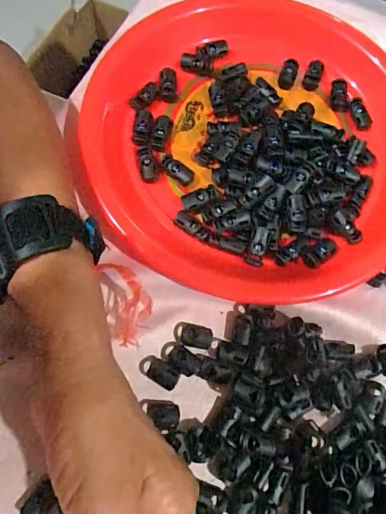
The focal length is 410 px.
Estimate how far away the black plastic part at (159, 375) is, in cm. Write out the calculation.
Edge pixels: (142, 360), (177, 383)
Physical span ≈ 2.7 cm
Apparent span = √((177 - 142)² + (383 - 360)²) = 42 px
Depth = focal length × physical span / apparent span = 410 × 2.7 / 42 = 26.4 cm
